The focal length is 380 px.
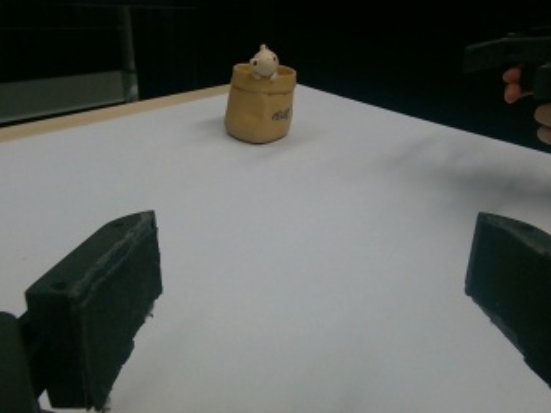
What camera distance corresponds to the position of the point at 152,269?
87 mm

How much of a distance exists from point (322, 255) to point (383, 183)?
5.73 inches

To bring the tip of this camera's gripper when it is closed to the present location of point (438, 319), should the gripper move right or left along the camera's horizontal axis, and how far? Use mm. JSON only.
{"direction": "right", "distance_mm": 91}

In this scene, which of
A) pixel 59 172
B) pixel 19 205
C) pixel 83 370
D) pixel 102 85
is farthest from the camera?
pixel 102 85

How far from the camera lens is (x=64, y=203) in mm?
298

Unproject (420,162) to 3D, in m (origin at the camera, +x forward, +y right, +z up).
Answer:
(0.439, 0.172, 0.052)

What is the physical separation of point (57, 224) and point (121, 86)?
1.788m

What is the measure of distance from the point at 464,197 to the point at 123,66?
181.7 cm

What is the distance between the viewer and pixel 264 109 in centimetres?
41.6

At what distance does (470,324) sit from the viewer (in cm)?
23.1

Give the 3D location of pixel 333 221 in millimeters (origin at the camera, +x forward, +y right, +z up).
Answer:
(316, 49, -12)

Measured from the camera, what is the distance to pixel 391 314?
23.2 centimetres

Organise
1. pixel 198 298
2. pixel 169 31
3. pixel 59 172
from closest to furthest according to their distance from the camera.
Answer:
1. pixel 198 298
2. pixel 59 172
3. pixel 169 31

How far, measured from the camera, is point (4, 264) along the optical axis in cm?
23.6

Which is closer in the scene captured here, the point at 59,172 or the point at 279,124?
the point at 59,172

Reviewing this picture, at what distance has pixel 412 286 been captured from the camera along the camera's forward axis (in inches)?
10.06

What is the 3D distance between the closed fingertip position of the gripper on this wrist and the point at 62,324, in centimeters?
7.0

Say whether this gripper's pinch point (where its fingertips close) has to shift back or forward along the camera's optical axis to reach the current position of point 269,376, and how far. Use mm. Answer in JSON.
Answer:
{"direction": "forward", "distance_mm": 75}

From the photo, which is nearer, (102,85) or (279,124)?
(279,124)

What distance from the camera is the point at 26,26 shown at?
4.787 ft

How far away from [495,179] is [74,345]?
45.8 centimetres

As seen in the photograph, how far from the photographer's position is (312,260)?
269 mm

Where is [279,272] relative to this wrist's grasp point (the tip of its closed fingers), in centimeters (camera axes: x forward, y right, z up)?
(14.1, -0.8, -3.8)

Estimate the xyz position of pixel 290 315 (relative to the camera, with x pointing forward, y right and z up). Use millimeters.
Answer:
(223, 9, -65)

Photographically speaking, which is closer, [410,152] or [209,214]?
[209,214]

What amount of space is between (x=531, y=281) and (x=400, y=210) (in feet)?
0.935
